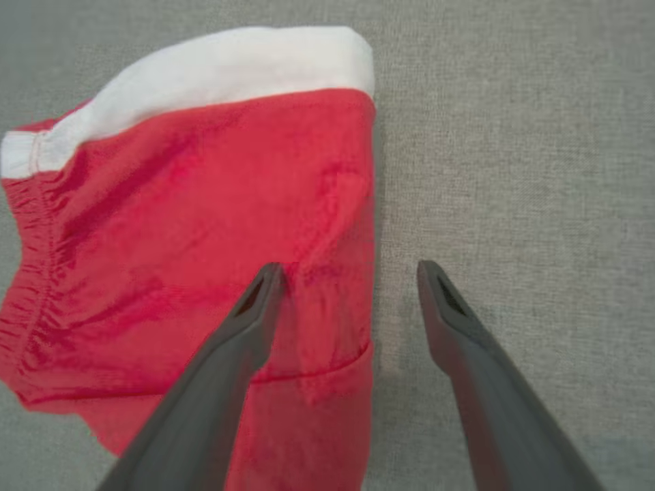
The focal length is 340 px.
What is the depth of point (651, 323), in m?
0.123
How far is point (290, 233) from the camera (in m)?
0.118
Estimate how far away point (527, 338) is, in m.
0.130
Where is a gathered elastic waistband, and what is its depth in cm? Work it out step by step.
Position in the image: (26, 272)
Edges: (13, 386), (32, 177)
Size in pixels = sqrt((32 - 13)**2 + (386 - 177)**2) = 210 px
Real size ~ 8.4 cm
Depth = focal length * real size / size in pixels = 340 * 8.4 / 210 = 13.6 cm
